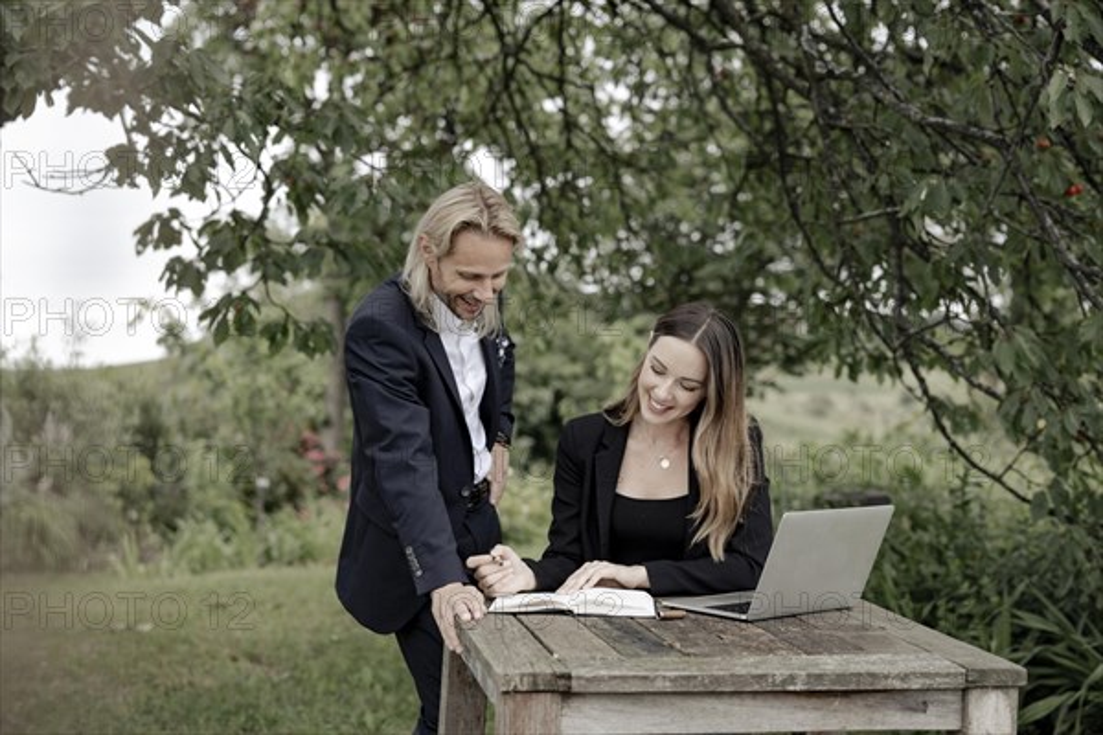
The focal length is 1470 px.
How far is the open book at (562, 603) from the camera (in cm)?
314.8
